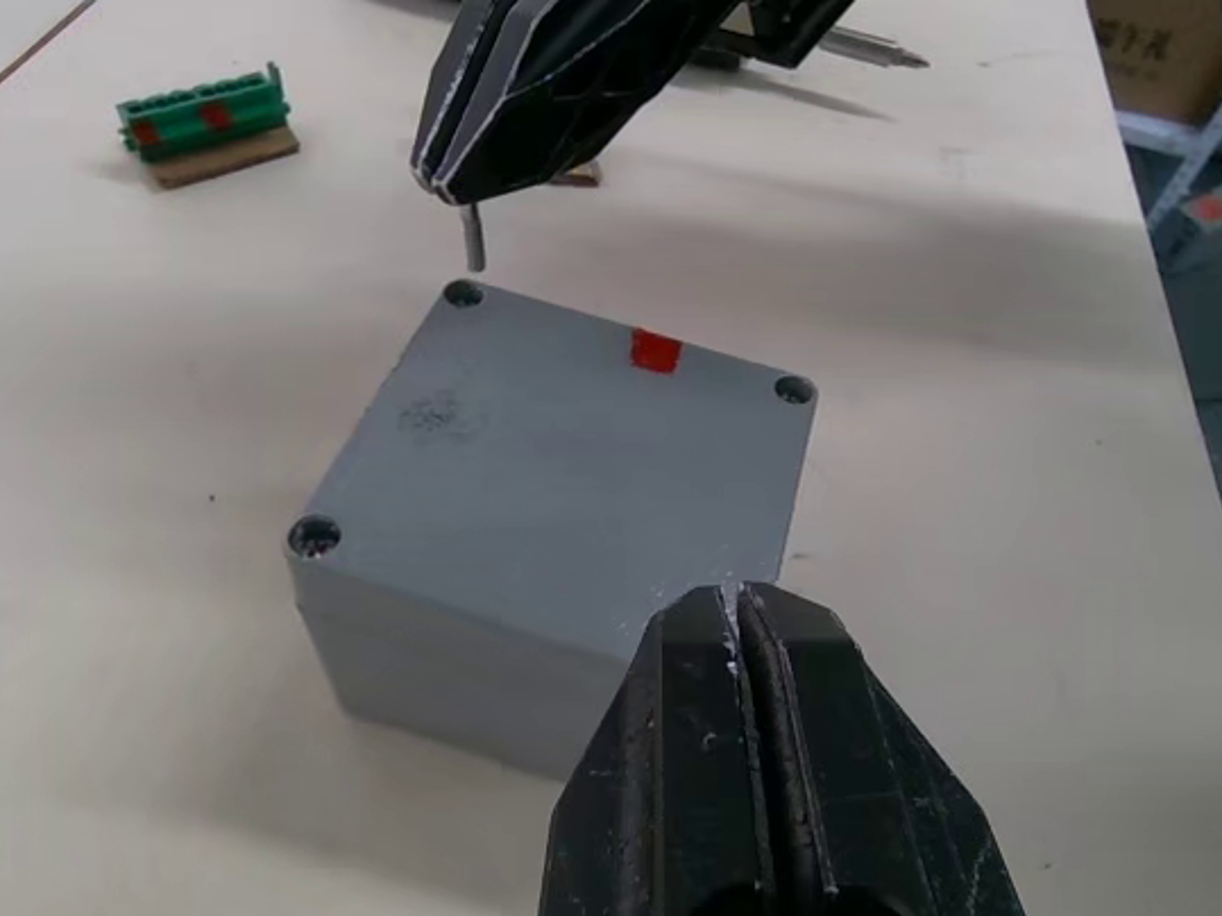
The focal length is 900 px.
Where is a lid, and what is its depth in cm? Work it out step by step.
Position in the image: (545, 468)
Endpoints: (364, 418), (782, 540)
Size in pixels = √((782 − 364)² + (540 − 418)²) = 435 px
Actual size ≈ 7.3 cm
Distance from the camera = focal length × actual size / size in pixels = 900 × 7.3 / 435 = 15.1 cm
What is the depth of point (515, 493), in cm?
14.5
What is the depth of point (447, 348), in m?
0.16
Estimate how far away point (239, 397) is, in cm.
21.9
